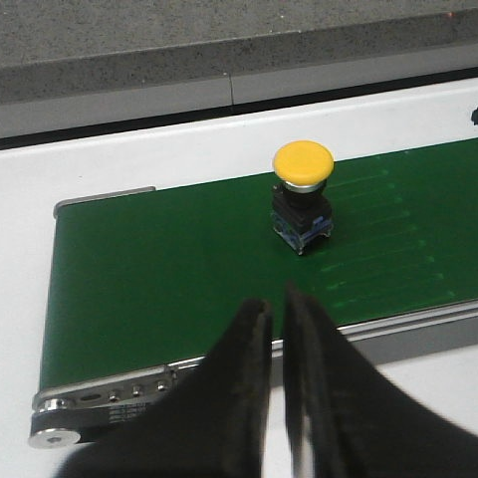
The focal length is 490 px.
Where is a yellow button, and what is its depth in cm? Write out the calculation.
Position in the image: (302, 163)
Edges: (273, 163), (333, 163)
Size in the image = 333 − 273 = 60 px
Actual size ≈ 3.7 cm
Distance from the camera = focal length × actual size ÷ size in the image = 490 × 3.7 ÷ 60 = 30.2 cm
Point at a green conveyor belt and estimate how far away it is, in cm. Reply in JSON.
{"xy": [441, 224], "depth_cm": 36.5}
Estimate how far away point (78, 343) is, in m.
0.31
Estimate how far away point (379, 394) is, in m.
0.07
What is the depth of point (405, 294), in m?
0.33
